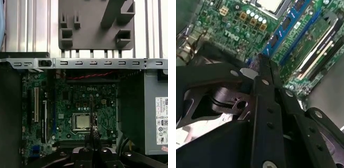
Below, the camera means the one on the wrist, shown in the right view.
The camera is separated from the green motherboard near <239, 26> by 34 centimeters.
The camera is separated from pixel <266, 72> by 14 centimeters.
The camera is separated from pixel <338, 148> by 11 centimeters.
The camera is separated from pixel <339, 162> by 10 centimeters.
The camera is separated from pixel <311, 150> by 8 centimeters.
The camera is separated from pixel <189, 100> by 9 centimeters.
